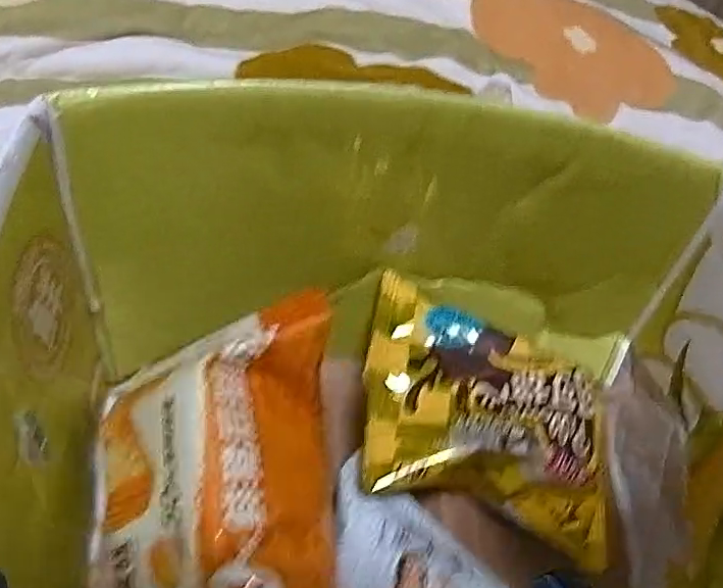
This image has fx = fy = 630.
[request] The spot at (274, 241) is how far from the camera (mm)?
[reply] 224 mm
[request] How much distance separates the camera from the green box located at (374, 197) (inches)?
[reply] 8.6 in
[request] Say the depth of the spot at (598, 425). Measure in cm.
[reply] 24.0 cm
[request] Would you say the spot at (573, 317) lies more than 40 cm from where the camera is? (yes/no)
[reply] no
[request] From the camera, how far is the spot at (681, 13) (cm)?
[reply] 102.2 cm
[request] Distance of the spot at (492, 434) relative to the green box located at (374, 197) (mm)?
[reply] 92 mm
